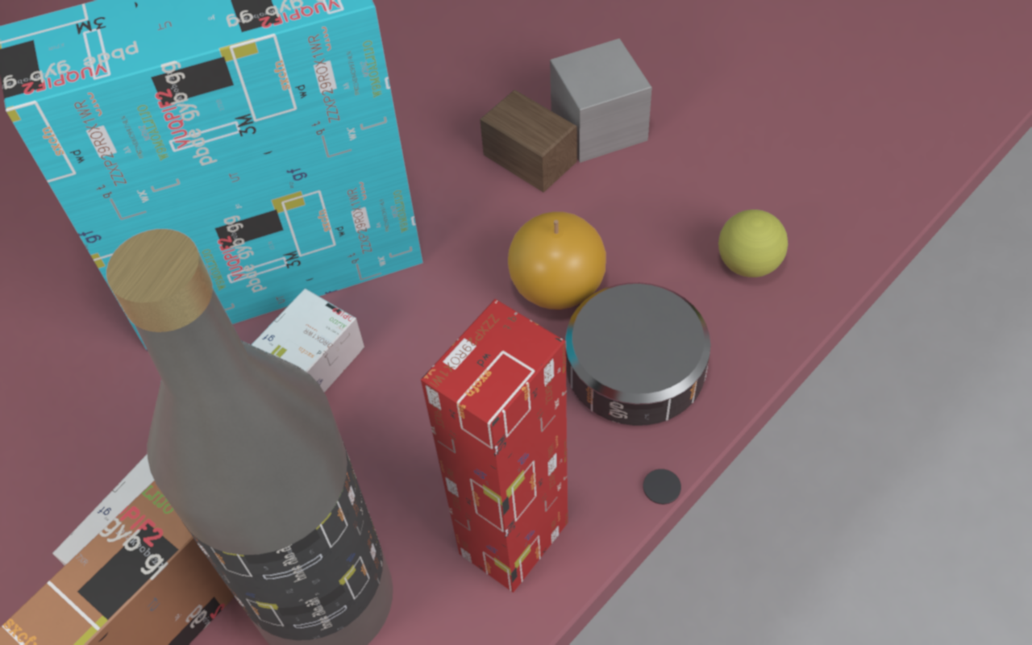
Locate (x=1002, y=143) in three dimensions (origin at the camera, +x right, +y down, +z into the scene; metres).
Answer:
(0.336, -0.123, 0.777)

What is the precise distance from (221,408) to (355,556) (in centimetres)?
14.2

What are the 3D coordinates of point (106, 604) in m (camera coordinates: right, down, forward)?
(-0.193, 0.133, 0.532)

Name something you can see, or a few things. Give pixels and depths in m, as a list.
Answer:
- bottle (251, 458): 0.428 m
- block (529, 140): 0.745 m

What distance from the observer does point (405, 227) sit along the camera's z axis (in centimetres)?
70.5

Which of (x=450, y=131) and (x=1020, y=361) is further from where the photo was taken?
(x=1020, y=361)

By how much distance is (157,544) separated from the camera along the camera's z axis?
21.57 inches

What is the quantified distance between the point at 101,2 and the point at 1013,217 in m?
1.555

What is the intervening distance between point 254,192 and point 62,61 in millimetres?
125

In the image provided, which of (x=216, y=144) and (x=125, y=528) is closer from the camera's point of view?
(x=125, y=528)

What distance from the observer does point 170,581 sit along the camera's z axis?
0.554 m

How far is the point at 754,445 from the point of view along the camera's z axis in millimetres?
1565

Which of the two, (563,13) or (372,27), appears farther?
(563,13)

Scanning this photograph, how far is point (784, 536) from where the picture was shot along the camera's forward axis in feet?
4.884

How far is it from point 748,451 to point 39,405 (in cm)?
107.2

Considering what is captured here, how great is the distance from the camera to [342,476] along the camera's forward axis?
18.98 inches

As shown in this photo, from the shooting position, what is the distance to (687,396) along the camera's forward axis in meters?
0.651

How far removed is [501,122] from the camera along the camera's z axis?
75.5 cm
